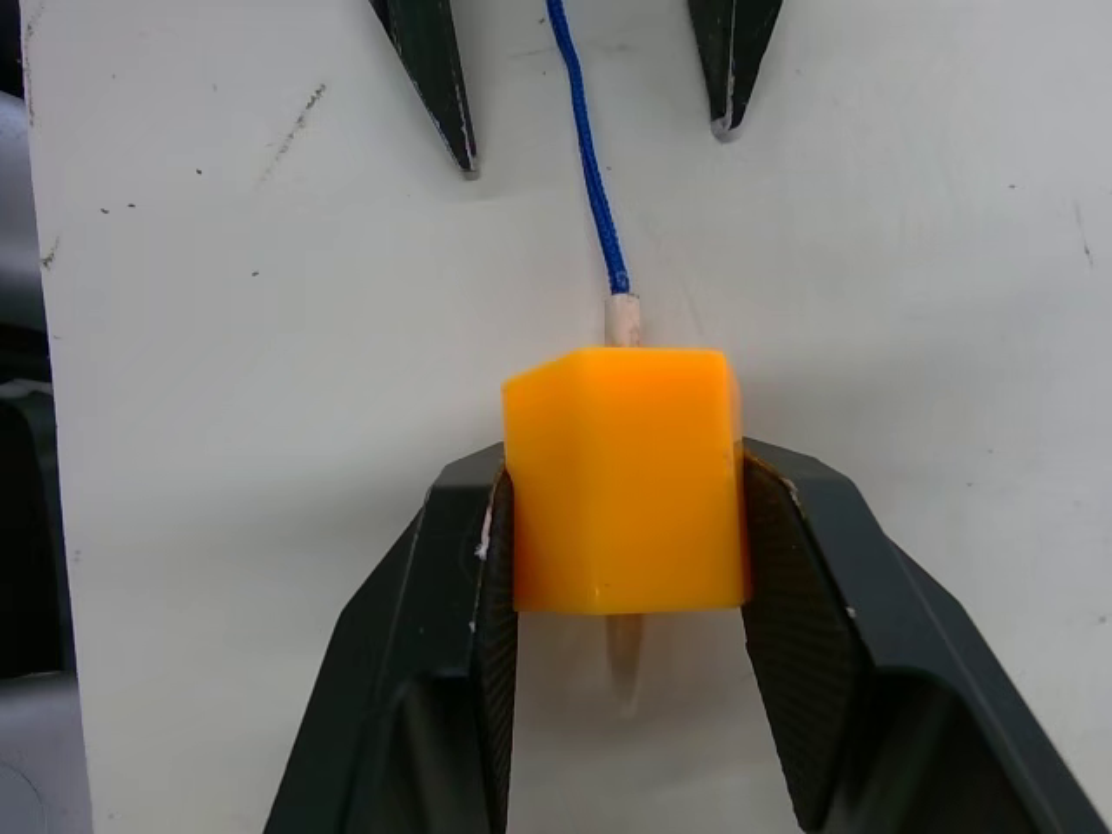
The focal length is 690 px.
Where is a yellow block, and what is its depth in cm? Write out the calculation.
Pixel: (619, 433)
Opposite edges: (619, 349), (627, 613)
Apparent size = √((627 - 619)² + (613 - 349)²) = 264 px
Actual size ≈ 2.9 cm
Depth = focal length × actual size / apparent size = 690 × 2.9 / 264 = 7.6 cm
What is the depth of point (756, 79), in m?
0.112
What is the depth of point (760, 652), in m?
0.081
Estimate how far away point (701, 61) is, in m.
0.117
